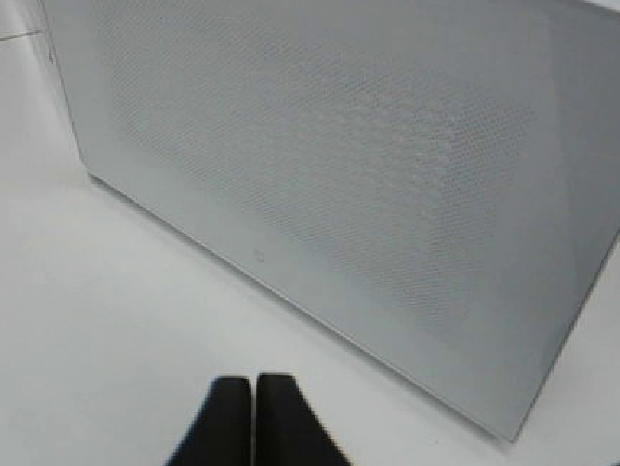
[INFO] point <571, 424> camera range: 405 mm
[INFO] point <460, 306> camera range: 331 mm
[INFO] point <518, 450> camera range: 393 mm
[INFO] point <464, 49> camera range: 251 mm
[INFO] point <502, 346> camera range: 330 mm
[INFO] point <470, 288> camera range: 320 mm
